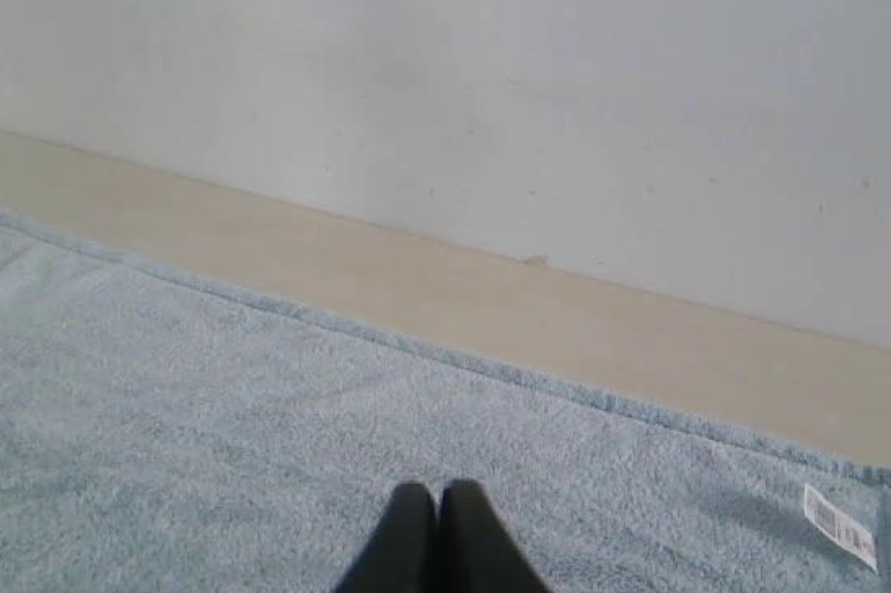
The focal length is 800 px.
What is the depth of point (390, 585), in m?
0.086
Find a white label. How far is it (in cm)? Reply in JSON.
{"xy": [826, 517], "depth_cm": 41.3}
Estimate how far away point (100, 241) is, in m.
0.677
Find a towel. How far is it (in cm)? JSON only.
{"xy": [166, 448], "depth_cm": 44.0}
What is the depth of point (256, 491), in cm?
41.5
